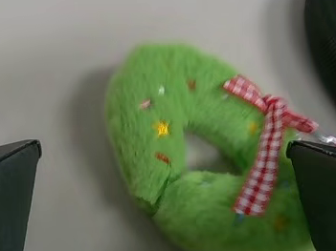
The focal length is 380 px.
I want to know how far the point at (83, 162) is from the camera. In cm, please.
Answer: 11.2 cm
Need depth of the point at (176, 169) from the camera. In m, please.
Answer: 0.108 m
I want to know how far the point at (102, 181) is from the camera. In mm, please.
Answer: 110 mm
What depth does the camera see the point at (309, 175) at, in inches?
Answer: 3.7 in
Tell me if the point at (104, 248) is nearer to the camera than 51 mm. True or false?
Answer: False
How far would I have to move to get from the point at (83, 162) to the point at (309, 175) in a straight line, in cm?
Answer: 6.2 cm
